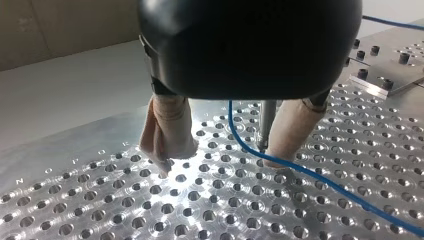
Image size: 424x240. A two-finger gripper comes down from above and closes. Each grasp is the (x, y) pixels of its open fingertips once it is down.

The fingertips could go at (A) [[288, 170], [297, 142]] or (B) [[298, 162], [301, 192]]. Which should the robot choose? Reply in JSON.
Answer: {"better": "B", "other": "finger_hits_object"}

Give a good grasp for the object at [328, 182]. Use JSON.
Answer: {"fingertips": [[279, 168], [346, 189]]}

